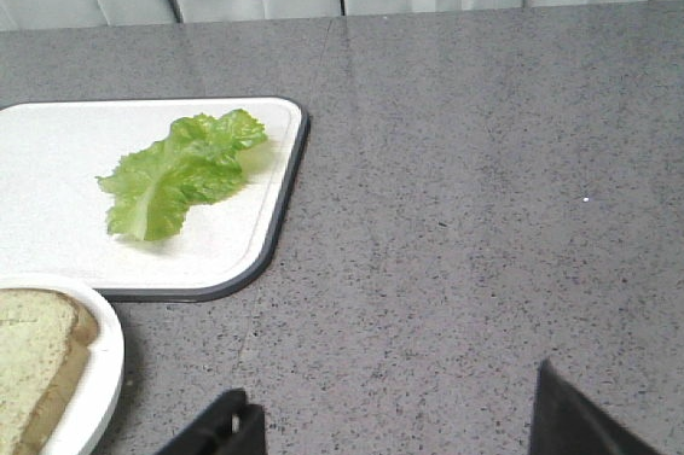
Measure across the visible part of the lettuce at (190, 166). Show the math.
True size: about 13.9 cm
Edge pixels: (108, 224), (256, 121)
Size in pixels = sqrt((256 - 108)^2 + (224 - 121)^2) = 180 px
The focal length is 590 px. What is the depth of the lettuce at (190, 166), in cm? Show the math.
Distance = focal length * true size / size in pixels = 590 * 13.9 / 180 = 45.6 cm
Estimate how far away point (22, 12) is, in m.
0.704
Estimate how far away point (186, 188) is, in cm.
45.1
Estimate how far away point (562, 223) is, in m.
0.415
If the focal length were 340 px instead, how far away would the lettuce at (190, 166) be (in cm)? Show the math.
Distance = focal length * true size / size in pixels = 340 * 13.9 / 180 = 26.3 cm
